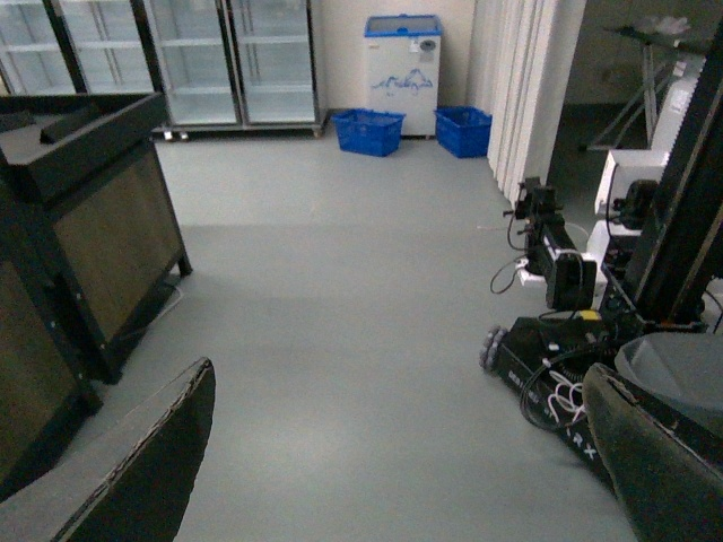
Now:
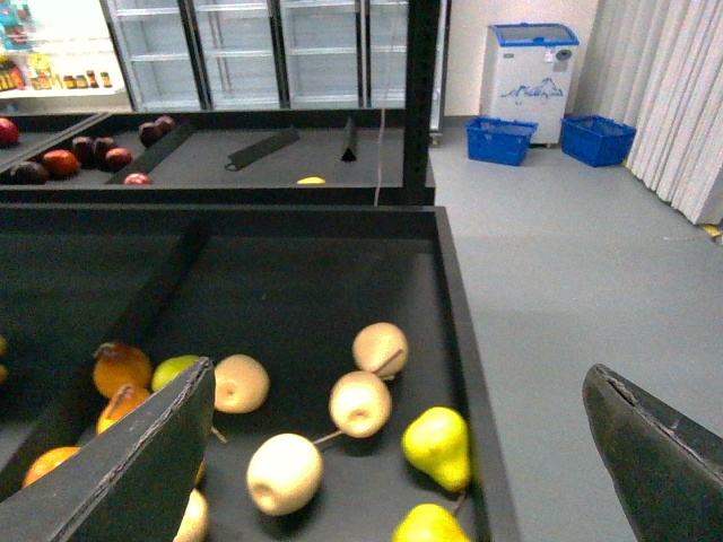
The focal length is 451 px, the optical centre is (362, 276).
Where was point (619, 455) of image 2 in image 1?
on the gripper
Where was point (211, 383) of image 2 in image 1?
on the gripper
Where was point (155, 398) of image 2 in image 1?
on the gripper
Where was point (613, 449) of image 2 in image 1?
on the gripper
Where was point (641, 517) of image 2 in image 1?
on the gripper
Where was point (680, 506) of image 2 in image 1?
on the gripper
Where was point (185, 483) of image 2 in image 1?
on the gripper
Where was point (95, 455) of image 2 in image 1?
on the gripper
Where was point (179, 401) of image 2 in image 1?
on the gripper
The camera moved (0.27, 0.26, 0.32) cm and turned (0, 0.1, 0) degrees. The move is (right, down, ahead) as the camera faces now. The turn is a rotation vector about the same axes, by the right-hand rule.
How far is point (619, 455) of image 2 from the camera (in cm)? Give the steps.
In image 1: it moves with the camera, so can't triangulate
Depth ≈ 8.7 cm
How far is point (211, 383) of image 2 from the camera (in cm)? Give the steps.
In image 1: it moves with the camera, so can't triangulate
Depth ≈ 9.8 cm
